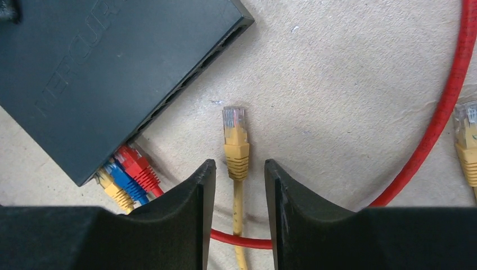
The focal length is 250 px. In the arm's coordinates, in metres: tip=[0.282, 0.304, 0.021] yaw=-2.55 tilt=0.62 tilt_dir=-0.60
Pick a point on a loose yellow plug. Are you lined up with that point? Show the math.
Loose yellow plug: at (235, 138)
Going straight down, the gripper lands at: (240, 181)
Offset right in the image ≈ -0.001 m
Offset up in the image ≈ 0.027 m
Image right, in the arm's axes = (cos(yaw), sin(yaw)) = (cos(-2.55), sin(-2.55)) = (-0.830, -0.558)
Image up, in the arm's axes = (-sin(yaw), cos(yaw)) = (0.558, -0.830)
Move = offset right * image right + offset up * image up = -0.001 * (-0.830, -0.558) + 0.027 * (0.558, -0.830) = (0.016, -0.022) m
Target = tip + move = (0.282, 0.304) + (0.016, -0.022) = (0.298, 0.282) m
Length of the move = sqrt(0.016^2 + (-0.022)^2) = 0.027 m
Lined up (within 0.02 m)? 0.027 >= 0.02, so no
